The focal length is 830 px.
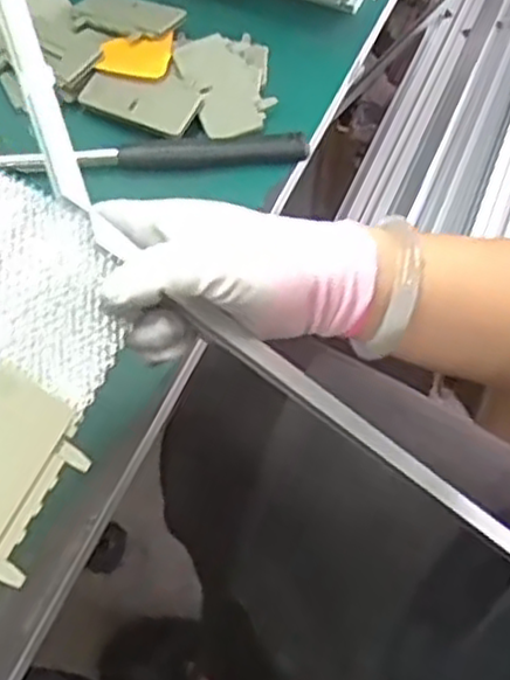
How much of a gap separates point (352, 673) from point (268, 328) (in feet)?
0.91

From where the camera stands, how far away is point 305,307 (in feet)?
1.36

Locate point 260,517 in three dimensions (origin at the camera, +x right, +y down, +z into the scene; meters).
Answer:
(0.003, 0.141, 0.695)

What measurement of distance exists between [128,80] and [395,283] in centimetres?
28.3

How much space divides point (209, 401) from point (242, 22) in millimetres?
314

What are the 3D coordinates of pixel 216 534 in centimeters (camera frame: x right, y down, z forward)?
(-3.2, 15.9, 71.4)

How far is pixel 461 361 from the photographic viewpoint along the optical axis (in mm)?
449

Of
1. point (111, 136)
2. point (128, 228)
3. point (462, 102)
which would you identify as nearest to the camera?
point (128, 228)

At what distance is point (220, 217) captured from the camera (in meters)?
0.40

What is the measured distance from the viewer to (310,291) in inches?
15.90

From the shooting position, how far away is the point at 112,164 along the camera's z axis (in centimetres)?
56.3

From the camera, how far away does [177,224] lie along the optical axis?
395mm

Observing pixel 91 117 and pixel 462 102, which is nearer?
pixel 91 117

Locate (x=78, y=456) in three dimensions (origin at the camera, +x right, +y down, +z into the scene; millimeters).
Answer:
(-75, 48, 357)

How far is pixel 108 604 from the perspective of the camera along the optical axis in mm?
1125

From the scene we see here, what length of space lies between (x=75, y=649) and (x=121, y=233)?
83.9cm

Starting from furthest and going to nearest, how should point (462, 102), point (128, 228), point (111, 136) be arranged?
point (462, 102), point (111, 136), point (128, 228)

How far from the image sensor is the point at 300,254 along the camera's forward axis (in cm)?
40.3

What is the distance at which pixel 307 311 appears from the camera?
41.7 centimetres

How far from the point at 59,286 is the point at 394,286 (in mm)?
164

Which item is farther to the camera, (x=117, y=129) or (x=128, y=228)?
(x=117, y=129)

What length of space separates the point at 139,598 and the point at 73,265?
84.1cm
